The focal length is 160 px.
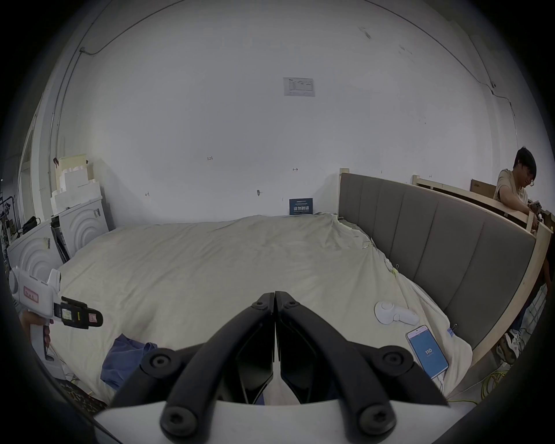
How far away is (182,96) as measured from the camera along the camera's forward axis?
88.2 cm

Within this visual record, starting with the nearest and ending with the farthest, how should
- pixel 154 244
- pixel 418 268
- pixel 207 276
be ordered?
pixel 418 268
pixel 207 276
pixel 154 244

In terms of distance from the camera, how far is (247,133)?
3.396 ft

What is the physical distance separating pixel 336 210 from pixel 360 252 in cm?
68.7

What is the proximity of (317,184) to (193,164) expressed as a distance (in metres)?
0.951

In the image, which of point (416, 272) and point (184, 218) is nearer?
point (416, 272)

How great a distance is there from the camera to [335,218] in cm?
94.4

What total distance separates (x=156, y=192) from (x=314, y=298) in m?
1.392

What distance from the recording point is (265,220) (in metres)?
1.102

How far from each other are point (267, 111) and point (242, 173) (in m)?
0.491

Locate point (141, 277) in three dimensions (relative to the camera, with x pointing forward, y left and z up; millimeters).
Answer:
(497, 558, -228)

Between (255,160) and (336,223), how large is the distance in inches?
27.25

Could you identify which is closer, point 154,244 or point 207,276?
point 207,276

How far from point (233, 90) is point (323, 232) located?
115.2 centimetres

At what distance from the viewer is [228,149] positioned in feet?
3.491

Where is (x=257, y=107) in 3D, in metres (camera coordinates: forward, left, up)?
(0.975, 0.140, 0.809)

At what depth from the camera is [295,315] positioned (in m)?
0.074

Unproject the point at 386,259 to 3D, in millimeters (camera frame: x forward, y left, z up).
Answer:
(512, -404, -137)

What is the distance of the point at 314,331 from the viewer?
61 mm

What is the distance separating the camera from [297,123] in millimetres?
1027

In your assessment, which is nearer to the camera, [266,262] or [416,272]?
[416,272]

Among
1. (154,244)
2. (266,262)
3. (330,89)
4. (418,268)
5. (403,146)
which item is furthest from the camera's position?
(403,146)

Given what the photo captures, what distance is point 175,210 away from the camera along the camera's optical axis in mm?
1180
